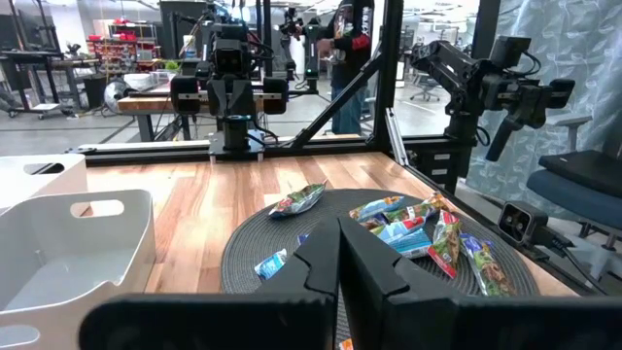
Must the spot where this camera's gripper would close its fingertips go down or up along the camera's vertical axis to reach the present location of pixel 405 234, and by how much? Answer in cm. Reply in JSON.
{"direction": "down", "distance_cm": 5.6}

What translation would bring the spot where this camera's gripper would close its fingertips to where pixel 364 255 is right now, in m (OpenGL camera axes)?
(0.002, 0.000, 0.034)

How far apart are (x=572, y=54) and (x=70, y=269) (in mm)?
2734

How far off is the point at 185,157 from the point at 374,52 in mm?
527

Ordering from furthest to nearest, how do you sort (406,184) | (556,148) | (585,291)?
(556,148)
(406,184)
(585,291)

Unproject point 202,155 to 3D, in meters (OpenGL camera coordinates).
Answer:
(-0.267, 0.053, -0.755)

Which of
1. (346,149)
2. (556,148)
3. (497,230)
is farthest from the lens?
(556,148)

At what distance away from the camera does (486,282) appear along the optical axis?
0.342 meters

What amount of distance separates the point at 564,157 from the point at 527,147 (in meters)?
0.751

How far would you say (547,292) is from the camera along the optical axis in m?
0.349

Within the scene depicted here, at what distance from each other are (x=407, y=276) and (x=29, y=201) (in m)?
0.470

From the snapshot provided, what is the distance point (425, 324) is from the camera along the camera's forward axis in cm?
4.4

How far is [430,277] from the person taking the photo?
0.210 ft

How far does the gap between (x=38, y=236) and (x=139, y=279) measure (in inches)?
6.60

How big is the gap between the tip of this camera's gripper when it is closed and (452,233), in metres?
0.341

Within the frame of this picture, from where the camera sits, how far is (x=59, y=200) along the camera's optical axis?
0.384m

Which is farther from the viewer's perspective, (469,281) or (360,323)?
(469,281)

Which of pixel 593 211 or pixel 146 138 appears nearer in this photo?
pixel 593 211

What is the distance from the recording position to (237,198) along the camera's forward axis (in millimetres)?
566

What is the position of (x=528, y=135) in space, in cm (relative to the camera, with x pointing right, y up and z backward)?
(161.1, 31.3, -234.2)

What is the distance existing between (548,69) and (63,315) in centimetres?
280.1

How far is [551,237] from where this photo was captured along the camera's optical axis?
0.403m

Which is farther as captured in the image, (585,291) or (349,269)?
(585,291)

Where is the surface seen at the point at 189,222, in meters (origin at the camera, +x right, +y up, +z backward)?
(-0.194, -0.070, -0.490)

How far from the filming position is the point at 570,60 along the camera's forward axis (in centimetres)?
204.2

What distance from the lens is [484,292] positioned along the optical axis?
33.3 cm

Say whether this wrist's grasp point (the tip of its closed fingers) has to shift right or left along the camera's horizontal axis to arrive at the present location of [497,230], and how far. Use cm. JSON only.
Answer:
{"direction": "right", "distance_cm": 25.5}
